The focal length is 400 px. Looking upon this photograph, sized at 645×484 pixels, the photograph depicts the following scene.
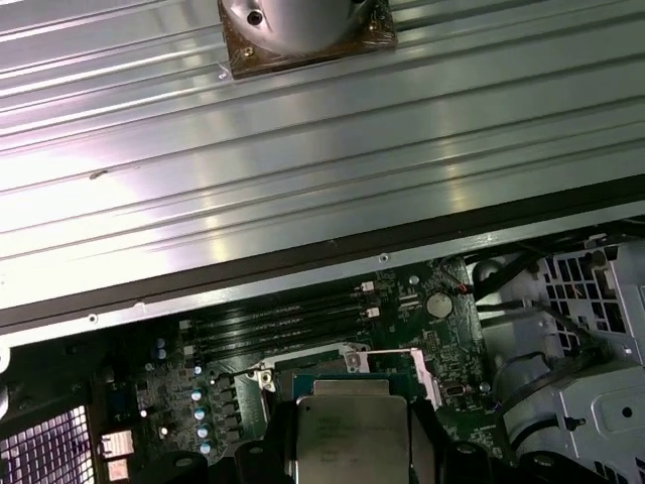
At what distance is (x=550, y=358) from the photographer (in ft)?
1.07

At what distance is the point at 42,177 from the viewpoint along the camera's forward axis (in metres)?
0.38

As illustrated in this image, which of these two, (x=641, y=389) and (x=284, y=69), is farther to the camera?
(x=284, y=69)

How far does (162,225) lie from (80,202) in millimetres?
86

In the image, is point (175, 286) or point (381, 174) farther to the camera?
point (381, 174)

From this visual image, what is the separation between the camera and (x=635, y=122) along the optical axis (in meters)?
0.36

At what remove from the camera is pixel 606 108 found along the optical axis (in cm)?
36.6

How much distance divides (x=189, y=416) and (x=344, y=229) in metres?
0.20

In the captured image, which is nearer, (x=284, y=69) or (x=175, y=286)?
(x=175, y=286)

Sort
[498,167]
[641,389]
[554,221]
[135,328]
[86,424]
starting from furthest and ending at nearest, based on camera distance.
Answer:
[498,167]
[135,328]
[86,424]
[641,389]
[554,221]

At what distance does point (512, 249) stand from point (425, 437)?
26.1 centimetres

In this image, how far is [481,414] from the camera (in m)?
0.31

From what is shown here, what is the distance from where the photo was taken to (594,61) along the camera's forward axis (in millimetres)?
369

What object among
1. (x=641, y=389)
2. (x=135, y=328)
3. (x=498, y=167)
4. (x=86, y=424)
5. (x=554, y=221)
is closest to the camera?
(x=554, y=221)

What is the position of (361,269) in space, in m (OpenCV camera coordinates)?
(0.018, 0.010, 0.183)

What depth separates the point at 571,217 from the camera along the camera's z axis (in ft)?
0.60

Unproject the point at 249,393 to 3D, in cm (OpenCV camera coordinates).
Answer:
(-5.8, 11.8, 32.1)

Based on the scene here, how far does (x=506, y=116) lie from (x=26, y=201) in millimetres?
465

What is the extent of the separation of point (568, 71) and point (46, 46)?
1.677ft

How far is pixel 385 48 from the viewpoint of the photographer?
37.7 cm

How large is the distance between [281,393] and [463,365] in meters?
0.15

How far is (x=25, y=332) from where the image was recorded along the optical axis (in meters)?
0.18

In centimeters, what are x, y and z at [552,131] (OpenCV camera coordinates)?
(21.5, -10.8, 36.6)
